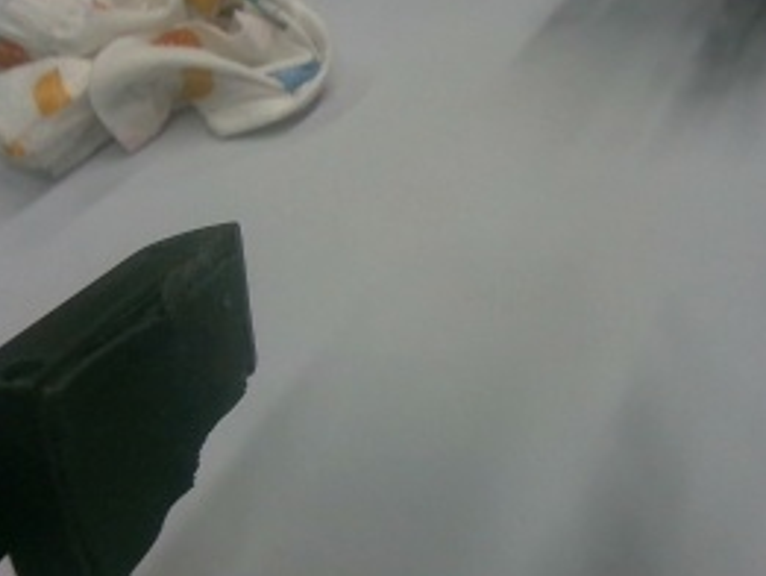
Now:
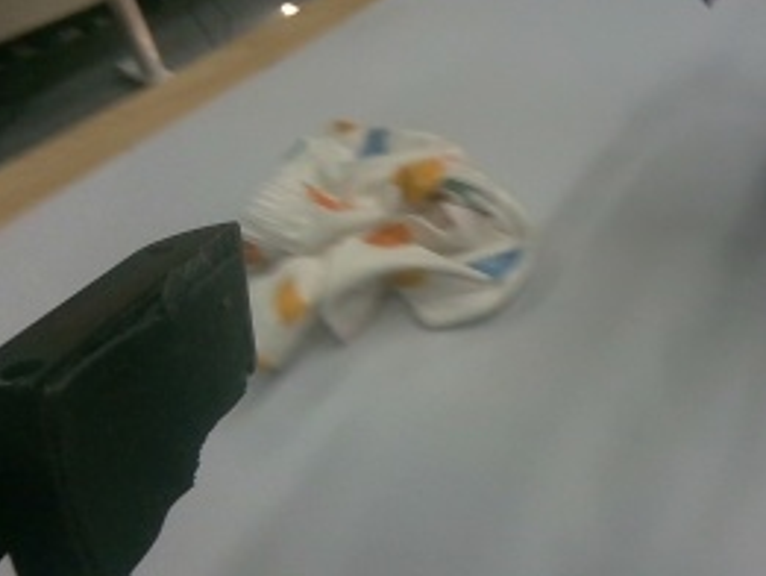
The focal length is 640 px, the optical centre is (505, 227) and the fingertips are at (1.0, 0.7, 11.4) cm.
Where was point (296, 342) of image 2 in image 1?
[67, 141]
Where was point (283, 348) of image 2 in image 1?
[46, 141]
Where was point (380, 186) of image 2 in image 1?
out of view
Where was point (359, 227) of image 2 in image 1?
[137, 28]
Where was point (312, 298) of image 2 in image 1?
[77, 91]
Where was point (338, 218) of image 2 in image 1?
[114, 19]
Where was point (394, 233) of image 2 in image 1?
[179, 38]
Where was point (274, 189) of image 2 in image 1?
out of view
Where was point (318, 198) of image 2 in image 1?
[96, 4]
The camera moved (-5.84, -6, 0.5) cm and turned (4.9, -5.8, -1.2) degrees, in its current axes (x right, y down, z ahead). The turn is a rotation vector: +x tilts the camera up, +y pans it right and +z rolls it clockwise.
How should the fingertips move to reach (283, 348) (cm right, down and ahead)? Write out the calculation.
In image 1: (46, 141)
Lens distortion: small
With the camera's turn undone = (46, 141) rotated by (-4.9, 5.8, 1.2) degrees = (142, 192)
Shift in y = 192 - 348 = -156 px
Pixels from centre = 192 - 227 = -35 px
Depth = (focal length · move down - pixels from centre · move ahead) / shift = (640 · (-6) - (-35) · 0.5) / (-156) = (-3840 - (-17.5)) / (-156) = -3822.5 / (-156) = 24.5 cm
Right of the camera = (x - centre x) · depth / focal length = (283 - 505) · 24.5 / 640 = -8.5 cm
Down from the camera = (y - centre y) · depth / focal length = (348 - 227) · 24.5 / 640 = 4.6 cm
From the fingertips = (right, down, depth) - fingertips = (-8.5, 4.6, 24.5) - (1.0, 0.7, 11.4) = (-9.5, 3.9, 13.1) cm
Between the fingers? no
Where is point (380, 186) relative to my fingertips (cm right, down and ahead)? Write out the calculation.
In image 1: out of view, so can't triangulate
Depth ≈ 28.1 cm
Right of the camera = (x - centre x) · depth / focal length = (380 - 505) · 28.1 / 640 = -5.5 cm
Down from the camera = (y - centre y) · depth / focal length = (186 - 227) · 28.1 / 640 = -1.8 cm
From the fingertips = (right, down, depth) - fingertips = (-5.5, -1.8, 28.1) - (1.0, 0.7, 11.4) = (-6.5, -2.5, 16.7) cm
Between the fingers? no
